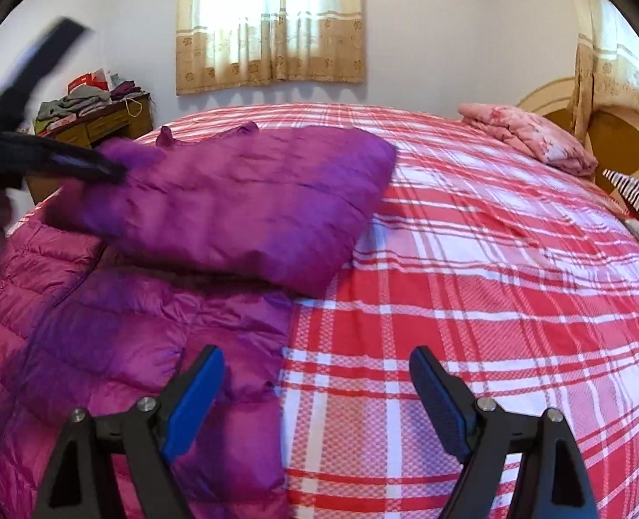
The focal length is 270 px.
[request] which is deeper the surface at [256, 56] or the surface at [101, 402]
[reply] the surface at [256, 56]
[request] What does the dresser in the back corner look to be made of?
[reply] It looks like it's made of wood.
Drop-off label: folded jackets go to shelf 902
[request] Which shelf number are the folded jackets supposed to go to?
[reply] Shelf 902
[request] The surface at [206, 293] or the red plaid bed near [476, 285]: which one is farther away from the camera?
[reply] the red plaid bed near [476, 285]
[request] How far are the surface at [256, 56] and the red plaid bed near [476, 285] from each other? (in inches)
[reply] 84.2 in
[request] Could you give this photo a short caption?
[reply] A robot gripper works with a purple puffer jacket on a bed with a red and white plaid cover.
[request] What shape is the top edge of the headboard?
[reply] Curved, like an arch
